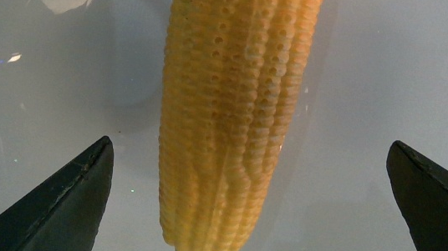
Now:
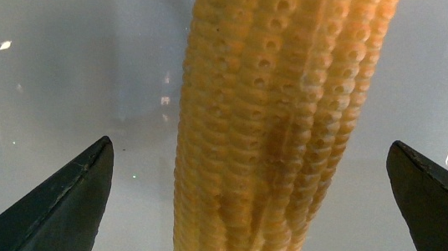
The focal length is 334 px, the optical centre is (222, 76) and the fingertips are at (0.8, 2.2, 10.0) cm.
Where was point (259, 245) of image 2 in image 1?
[224, 190]
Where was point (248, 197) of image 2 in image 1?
[212, 146]
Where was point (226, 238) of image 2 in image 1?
[198, 184]
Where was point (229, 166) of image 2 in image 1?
[198, 121]
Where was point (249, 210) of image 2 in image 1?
[214, 158]
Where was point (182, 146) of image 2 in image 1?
[165, 114]
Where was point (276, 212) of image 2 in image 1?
[234, 159]
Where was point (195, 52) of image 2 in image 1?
[172, 39]
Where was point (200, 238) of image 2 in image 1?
[178, 187]
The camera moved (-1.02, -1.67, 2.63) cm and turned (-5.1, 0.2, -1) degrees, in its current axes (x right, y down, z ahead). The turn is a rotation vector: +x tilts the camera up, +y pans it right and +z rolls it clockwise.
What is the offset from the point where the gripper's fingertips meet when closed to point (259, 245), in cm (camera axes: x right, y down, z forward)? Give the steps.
In image 1: (224, 190)
Lens distortion: small
With the camera's turn undone = (224, 190) rotated by (5.1, -0.2, 1) degrees = (221, 158)
Shift in y = 158 - 245 = -87 px
Pixels from centre = 158 - 76 = 82 px
Depth = (focal length × move down - pixels from centre × move ahead) / shift = (334 × (-1.67) - 82 × 2.63) / (-87) = (-557.78 - 215.66) / (-87) = -773.44 / (-87) = 8.9 cm
Right of the camera = (x - centre x) × depth / focal length = (259 - 222) × 8.9 / 334 = 1.0 cm
Down from the camera = (y - centre y) × depth / focal length = (245 - 76) × 8.9 / 334 = 4.5 cm
From the fingertips = (right, down, depth) - fingertips = (1.0, 4.5, 8.9) - (0.8, 2.2, 10.0) = (0.2, 2.3, -1.1) cm
Between the fingers? maybe
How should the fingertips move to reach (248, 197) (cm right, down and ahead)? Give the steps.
In image 1: (212, 146)
Lens distortion: small
With the camera's turn undone = (212, 146) rotated by (5.1, -0.2, 1) degrees = (210, 115)
Shift in y = 115 - 197 = -82 px
Pixels from centre = 115 - 76 = 39 px
Depth = (focal length × move down - pixels from centre × move ahead) / shift = (334 × (-1.67) - 39 × 2.63) / (-82) = (-557.78 - 102.57) / (-82) = -660.35 / (-82) = 8.1 cm
Right of the camera = (x - centre x) × depth / focal length = (248 - 222) × 8.1 / 334 = 0.6 cm
Down from the camera = (y - centre y) × depth / focal length = (197 - 76) × 8.1 / 334 = 2.9 cm
From the fingertips = (right, down, depth) - fingertips = (0.6, 2.9, 8.1) - (0.8, 2.2, 10.0) = (-0.2, 0.7, -1.9) cm
Between the fingers? yes
